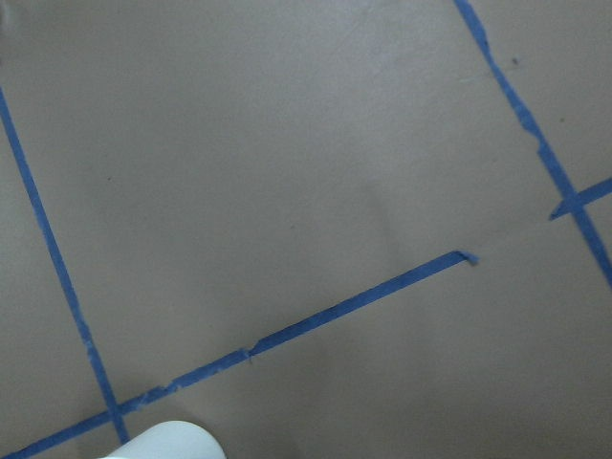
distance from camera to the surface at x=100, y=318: 381 millimeters
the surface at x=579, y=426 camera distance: 308 millimeters
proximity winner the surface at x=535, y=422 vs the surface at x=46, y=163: the surface at x=535, y=422
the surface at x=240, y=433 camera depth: 351 millimeters
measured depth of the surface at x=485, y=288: 326 millimeters
